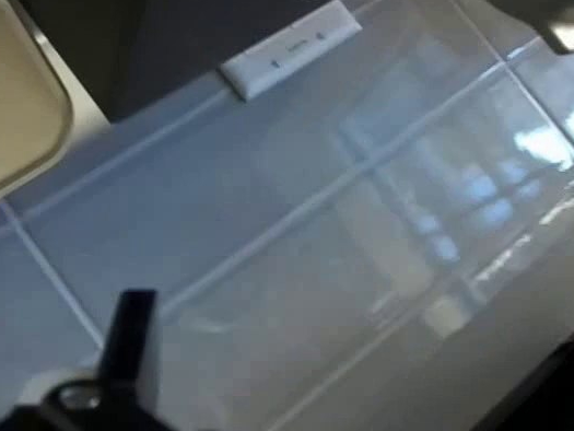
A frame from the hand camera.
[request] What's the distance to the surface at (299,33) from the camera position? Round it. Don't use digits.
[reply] twenty-four inches
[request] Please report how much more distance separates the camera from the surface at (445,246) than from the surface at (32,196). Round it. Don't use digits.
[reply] three inches
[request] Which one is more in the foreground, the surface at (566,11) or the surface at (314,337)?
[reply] the surface at (566,11)
